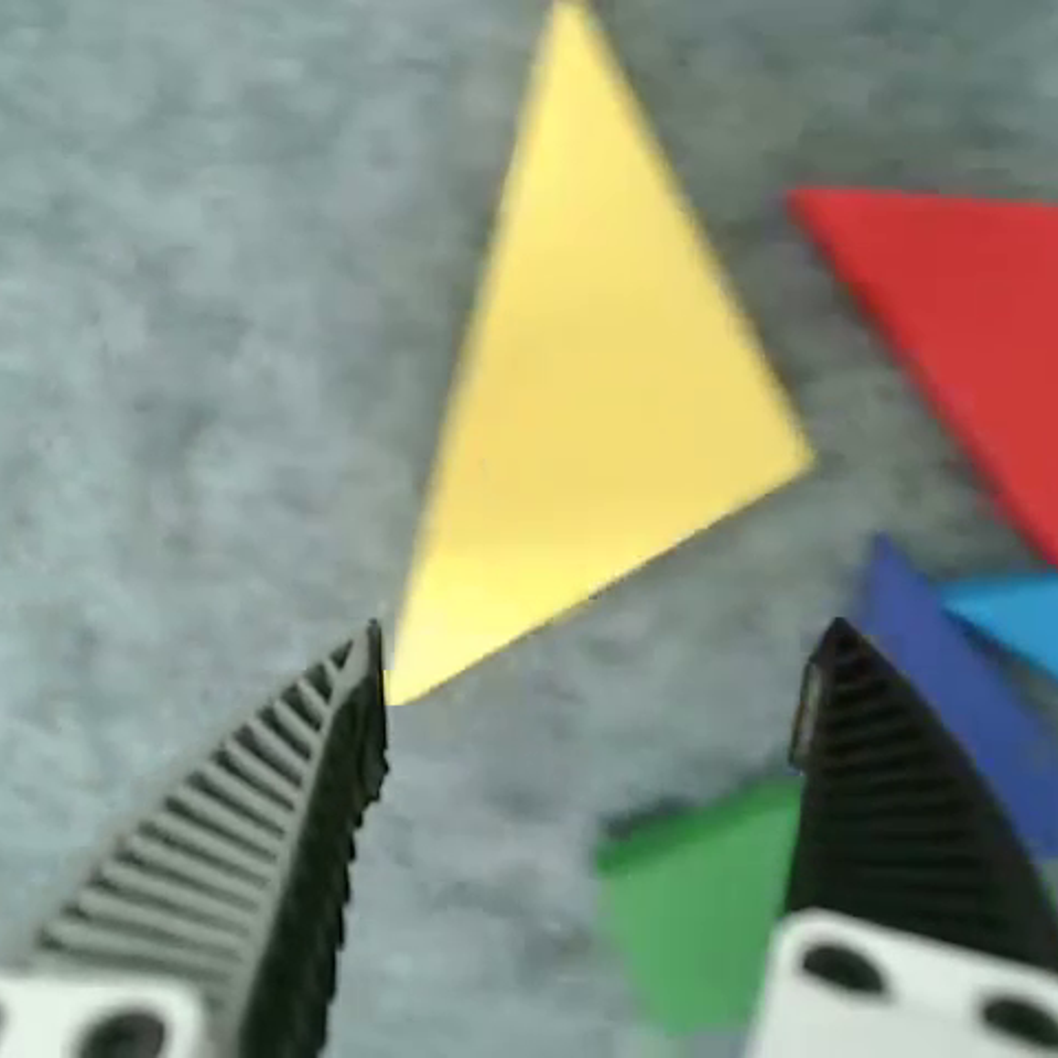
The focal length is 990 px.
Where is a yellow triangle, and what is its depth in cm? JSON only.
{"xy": [618, 419], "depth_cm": 13.6}
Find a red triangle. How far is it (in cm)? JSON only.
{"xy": [1034, 318], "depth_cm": 13.5}
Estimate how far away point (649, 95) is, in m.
0.134
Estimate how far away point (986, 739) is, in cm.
15.3
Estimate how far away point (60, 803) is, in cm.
16.2
